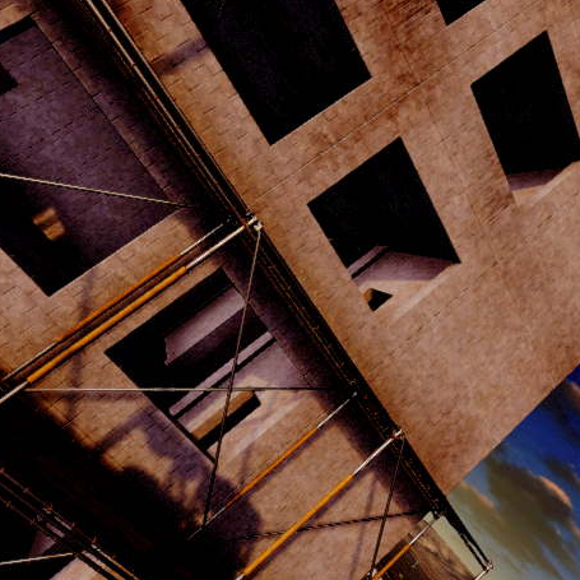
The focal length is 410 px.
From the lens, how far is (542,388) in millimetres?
9693

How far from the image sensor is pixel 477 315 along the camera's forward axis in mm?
8637

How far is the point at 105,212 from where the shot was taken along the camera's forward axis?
13395 mm

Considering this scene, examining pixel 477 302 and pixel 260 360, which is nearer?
pixel 477 302

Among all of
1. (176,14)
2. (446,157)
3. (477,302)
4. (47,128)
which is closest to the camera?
(176,14)

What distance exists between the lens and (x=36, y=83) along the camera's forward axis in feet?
40.4

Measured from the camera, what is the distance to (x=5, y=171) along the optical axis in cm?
1245

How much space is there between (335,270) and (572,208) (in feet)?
19.9

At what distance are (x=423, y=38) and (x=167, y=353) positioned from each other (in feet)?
44.2

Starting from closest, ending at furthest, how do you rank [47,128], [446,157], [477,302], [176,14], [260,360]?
[176,14], [446,157], [477,302], [260,360], [47,128]

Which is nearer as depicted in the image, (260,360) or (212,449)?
(212,449)

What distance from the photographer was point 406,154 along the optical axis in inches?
298

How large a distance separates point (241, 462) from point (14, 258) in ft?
16.0

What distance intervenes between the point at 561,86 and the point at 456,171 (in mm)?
3216

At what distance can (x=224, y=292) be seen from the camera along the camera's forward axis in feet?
62.0

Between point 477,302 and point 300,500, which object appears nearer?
point 300,500

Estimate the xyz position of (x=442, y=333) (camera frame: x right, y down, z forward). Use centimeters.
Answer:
(326, 93, 842)

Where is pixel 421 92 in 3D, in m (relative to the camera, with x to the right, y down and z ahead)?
(2.41, -3.58, 7.33)

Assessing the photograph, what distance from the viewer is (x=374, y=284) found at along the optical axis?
1079cm

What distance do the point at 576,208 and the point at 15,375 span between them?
11.3 meters

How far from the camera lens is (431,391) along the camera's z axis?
8.60 meters

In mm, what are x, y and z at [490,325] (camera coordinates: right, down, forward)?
(4489, 807, 8802)

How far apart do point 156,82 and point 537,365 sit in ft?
32.3
